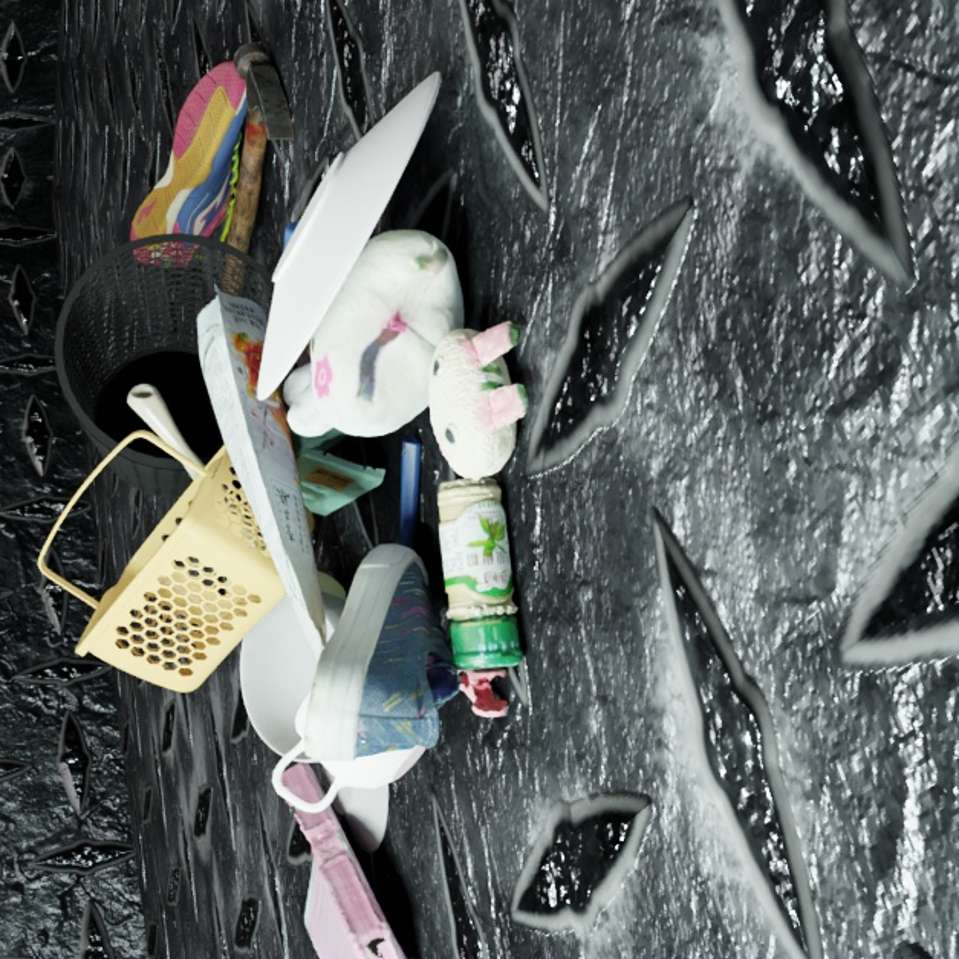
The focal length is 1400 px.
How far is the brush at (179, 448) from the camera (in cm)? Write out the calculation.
Edges: (135, 386), (331, 595)
Physical size across the view ≈ 24.2 cm
Size in the image = √((331 - 135)² + (595 - 386)²) = 287 px
Distance from the camera = focal length · physical size / size in the image = 1400 · 24.2 / 287 = 118.0 cm
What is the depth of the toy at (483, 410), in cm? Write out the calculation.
Edges: (463, 328), (482, 479)
Physical size across the view ≈ 8.7 cm
Size in the image = √((482 - 463)² + (479 - 328)²) = 152 px
Distance from the camera = focal length · physical size / size in the image = 1400 · 8.7 / 152 = 80.1 cm
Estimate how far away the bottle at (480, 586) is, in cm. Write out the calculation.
Edges: (466, 480), (488, 670)
Physical size across the view ≈ 11.1 cm
Size in the image = √((488 - 466)² + (670 - 480)²) = 191 px
Distance from the camera = focal length · physical size / size in the image = 1400 · 11.1 / 191 = 81.4 cm
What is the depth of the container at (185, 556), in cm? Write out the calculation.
Edges: (236, 479), (76, 652)
Physical size across the view ≈ 18.4 cm
Size in the image = √((236 - 76)² + (652 - 479)²) = 236 px
Distance from the camera = focal length · physical size / size in the image = 1400 · 18.4 / 236 = 109.2 cm
